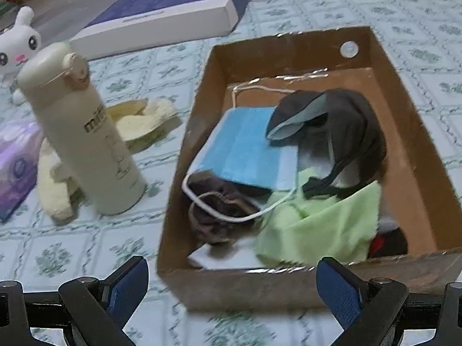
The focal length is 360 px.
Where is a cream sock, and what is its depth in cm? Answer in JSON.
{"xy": [54, 191], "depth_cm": 37.6}
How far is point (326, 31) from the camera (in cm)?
43.0
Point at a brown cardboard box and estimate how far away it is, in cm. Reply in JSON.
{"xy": [424, 133], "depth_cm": 27.2}
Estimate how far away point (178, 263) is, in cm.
26.3
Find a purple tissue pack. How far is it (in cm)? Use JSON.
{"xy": [0, 172], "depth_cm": 38.4}
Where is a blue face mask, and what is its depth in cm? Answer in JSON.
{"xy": [247, 153], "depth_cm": 33.9}
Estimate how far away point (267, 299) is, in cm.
24.3
